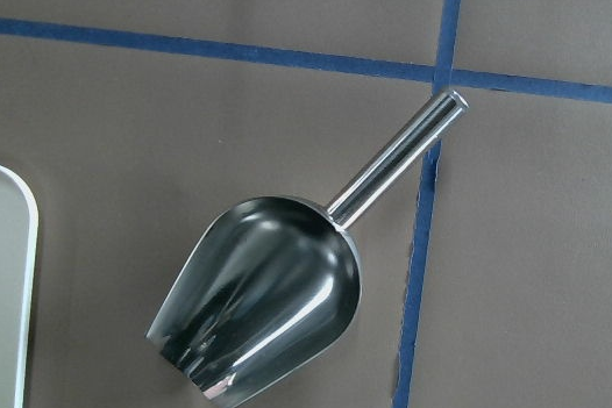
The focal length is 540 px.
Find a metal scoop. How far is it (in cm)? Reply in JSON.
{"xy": [265, 293], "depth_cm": 31.7}
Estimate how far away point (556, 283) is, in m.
0.34
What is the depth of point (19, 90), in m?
0.34
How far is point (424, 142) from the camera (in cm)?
28.8
